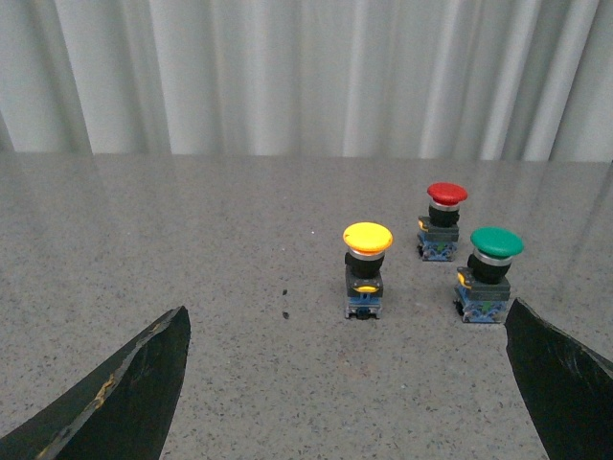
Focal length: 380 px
Say the depth of the spot at pixel 131,374. Give it in inches. Round it.
3 inches
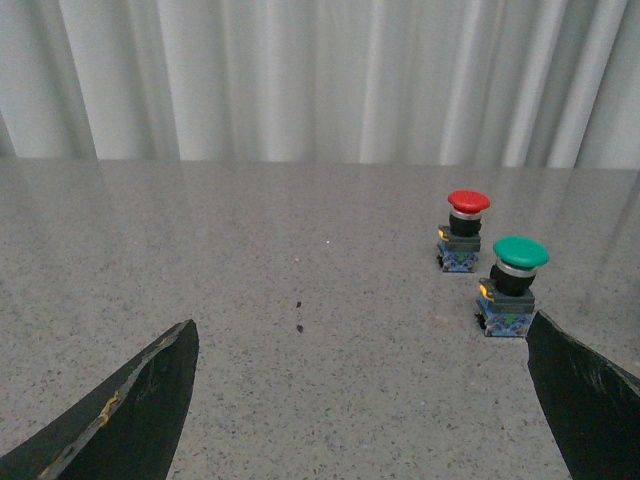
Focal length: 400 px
Say the depth of the spot at pixel 124,334. Give it in inches. Round it.
13 inches
